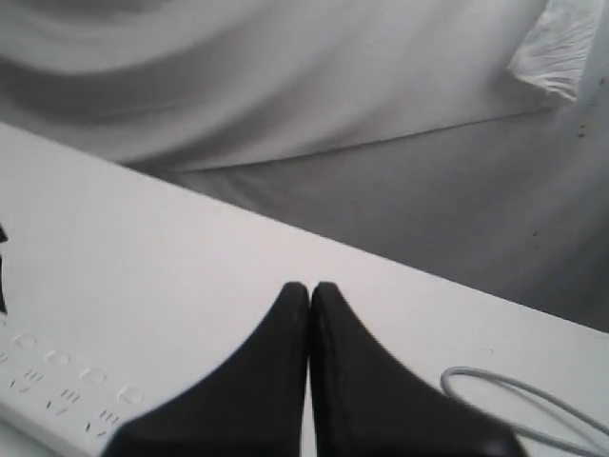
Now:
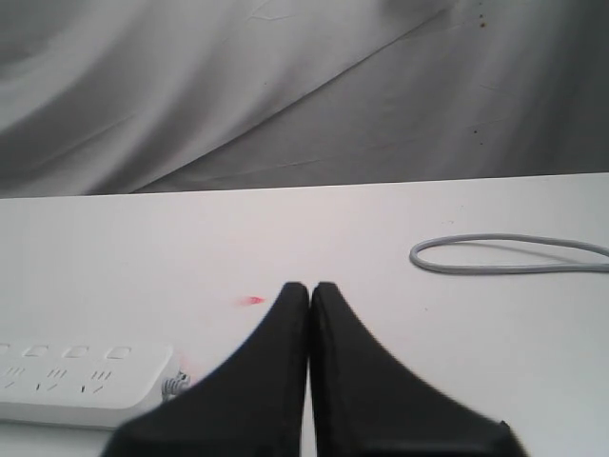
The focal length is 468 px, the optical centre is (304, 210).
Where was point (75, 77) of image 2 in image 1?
[171, 49]
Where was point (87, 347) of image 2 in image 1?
[104, 374]
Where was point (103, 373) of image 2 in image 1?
[111, 415]
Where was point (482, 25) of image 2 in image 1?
[581, 135]
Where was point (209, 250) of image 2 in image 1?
[244, 291]
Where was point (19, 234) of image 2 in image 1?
[73, 200]
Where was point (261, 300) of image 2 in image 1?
hidden
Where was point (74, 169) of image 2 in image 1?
[140, 131]
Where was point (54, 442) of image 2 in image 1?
out of view
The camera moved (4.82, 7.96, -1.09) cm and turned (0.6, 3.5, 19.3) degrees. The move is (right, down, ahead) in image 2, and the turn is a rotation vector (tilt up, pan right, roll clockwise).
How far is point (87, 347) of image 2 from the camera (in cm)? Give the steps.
Same point in image 1: (104, 374)
Lens distortion: small
With the camera's turn undone = (104, 374) rotated by (-0.6, -3.5, -19.3) degrees = (138, 447)
Shift in y = 447 - 347 = 100 px
Pixels from centre = 447 - 210 = 237 px
Depth = (focal length * move down - pixels from centre * move ahead) / shift = (468 * 7.96 - 237 * (-1.09)) / 100 = (3725.28 - (-258.33)) / 100 = 3983.61 / 100 = 39.8 cm
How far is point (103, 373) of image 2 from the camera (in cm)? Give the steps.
Same point in image 1: (111, 415)
Lens distortion: small
With the camera's turn undone = (111, 415) rotated by (-0.6, -3.5, -19.3) degrees = (159, 484)
Shift in y = 484 - 373 = 111 px
Pixels from centre = 484 - 210 = 274 px
Depth = (focal length * move down - pixels from centre * move ahead) / shift = (468 * 7.96 - 274 * (-1.09)) / 111 = (3725.28 - (-298.66)) / 111 = 4023.94 / 111 = 36.3 cm
